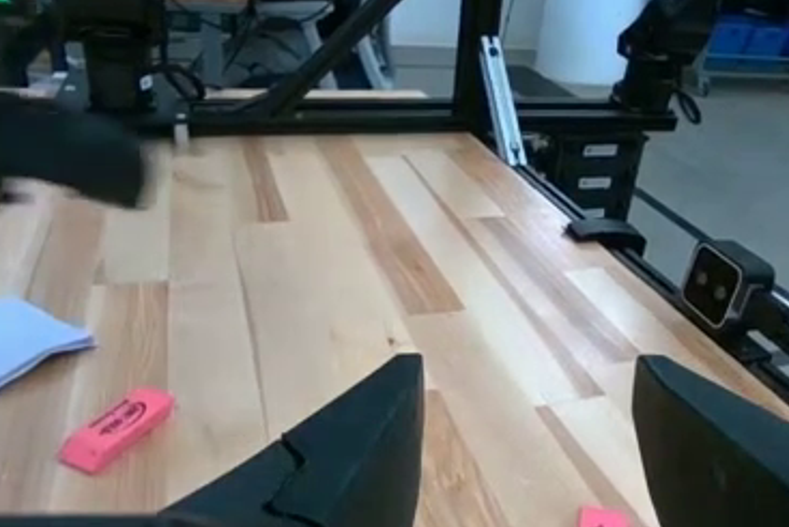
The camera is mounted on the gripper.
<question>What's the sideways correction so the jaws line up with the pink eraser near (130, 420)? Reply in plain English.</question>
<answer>16.4 cm left to line up with the pink eraser near (130, 420).</answer>
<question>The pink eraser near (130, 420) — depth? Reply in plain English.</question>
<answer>31.2 cm or so.</answer>
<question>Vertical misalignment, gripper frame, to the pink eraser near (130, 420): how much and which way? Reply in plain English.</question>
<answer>Jog 11.6 cm down.</answer>
